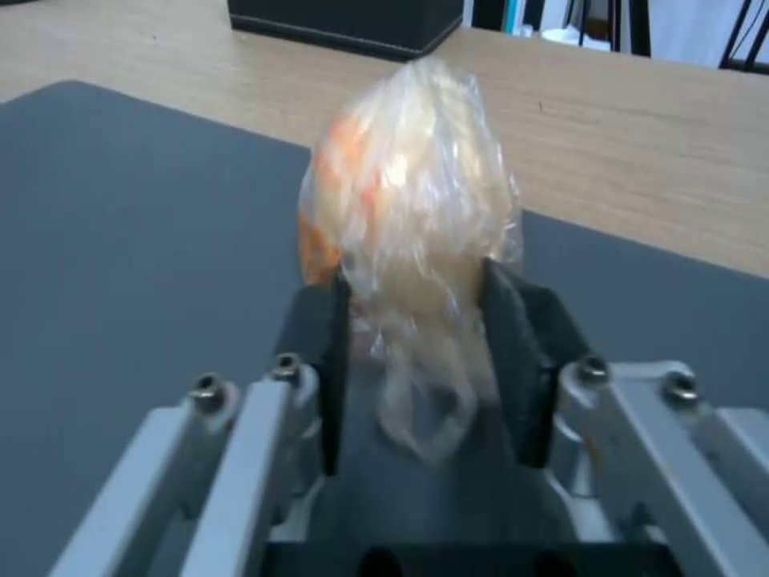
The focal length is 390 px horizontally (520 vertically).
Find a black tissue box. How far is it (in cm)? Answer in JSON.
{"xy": [391, 29], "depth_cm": 31.0}
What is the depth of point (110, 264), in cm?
15.7
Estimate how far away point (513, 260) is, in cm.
12.8
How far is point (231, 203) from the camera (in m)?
0.186
